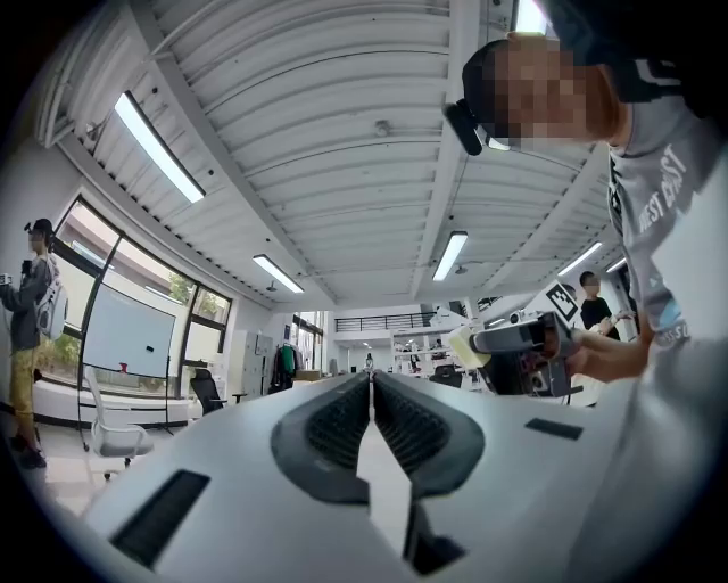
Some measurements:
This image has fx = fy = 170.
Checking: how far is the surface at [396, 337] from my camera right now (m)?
around 3.842 m
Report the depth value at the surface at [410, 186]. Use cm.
around 158.9 cm
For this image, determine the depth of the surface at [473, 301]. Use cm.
around 379.9 cm
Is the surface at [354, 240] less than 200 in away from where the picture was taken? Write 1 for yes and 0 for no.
1
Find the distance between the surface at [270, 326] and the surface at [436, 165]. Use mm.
around 4997 mm
